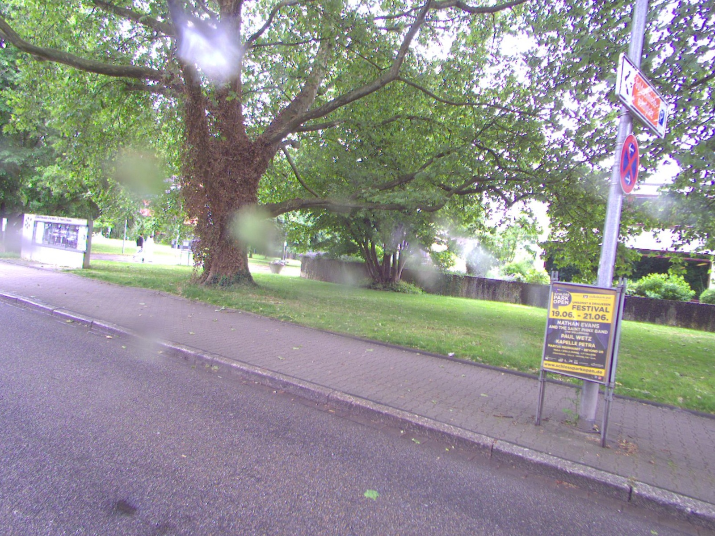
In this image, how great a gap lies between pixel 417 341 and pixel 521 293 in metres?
18.3

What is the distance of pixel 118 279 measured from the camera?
550 inches

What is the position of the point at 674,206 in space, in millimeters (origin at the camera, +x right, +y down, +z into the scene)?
(9812, -1824, 13541)

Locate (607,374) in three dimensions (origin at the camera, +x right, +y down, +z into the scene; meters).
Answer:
(2.46, 1.01, 4.28)

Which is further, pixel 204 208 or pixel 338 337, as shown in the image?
pixel 204 208

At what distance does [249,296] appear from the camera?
40.7 feet

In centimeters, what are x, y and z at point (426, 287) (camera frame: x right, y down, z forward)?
(421, 117, 2696)

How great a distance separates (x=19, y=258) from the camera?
18908 mm

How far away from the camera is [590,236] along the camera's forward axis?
17.0 m

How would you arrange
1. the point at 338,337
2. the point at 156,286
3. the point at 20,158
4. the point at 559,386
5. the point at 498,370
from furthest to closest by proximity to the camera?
the point at 20,158 > the point at 156,286 > the point at 338,337 > the point at 498,370 > the point at 559,386

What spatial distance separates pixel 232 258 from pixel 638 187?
36.5ft

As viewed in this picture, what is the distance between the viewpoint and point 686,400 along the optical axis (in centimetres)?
606

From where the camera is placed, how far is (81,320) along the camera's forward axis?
8.31 meters

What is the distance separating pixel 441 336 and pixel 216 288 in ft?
24.5

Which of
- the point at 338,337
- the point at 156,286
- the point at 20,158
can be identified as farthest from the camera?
the point at 20,158

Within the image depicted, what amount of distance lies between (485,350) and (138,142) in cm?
1852

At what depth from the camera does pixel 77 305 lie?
31.4 feet

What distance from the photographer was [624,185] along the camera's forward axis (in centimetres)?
449

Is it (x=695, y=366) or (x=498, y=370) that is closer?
(x=498, y=370)

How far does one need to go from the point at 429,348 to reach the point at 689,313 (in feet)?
66.6

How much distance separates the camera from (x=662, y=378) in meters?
7.17

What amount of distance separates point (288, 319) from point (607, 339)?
6.70 metres

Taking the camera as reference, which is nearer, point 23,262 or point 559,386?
point 559,386
